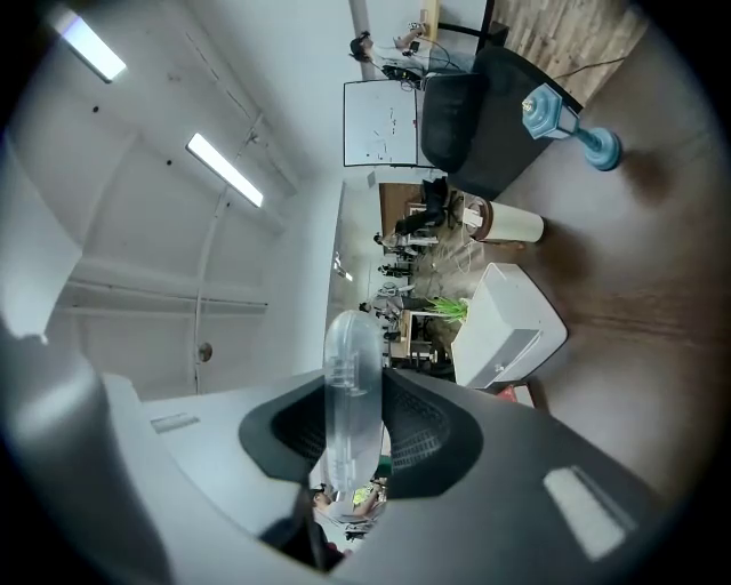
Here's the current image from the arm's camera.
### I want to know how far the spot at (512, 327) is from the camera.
0.7 feet

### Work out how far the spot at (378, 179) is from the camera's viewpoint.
10.9 feet

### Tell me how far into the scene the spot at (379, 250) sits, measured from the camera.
17.5 feet

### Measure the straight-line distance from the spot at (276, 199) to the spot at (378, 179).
7.0 feet

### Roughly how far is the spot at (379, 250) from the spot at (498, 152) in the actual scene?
16.4 feet

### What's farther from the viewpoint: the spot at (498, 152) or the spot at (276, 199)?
the spot at (276, 199)

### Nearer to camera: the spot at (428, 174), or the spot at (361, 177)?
the spot at (428, 174)

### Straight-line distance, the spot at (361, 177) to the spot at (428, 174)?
4.7 feet

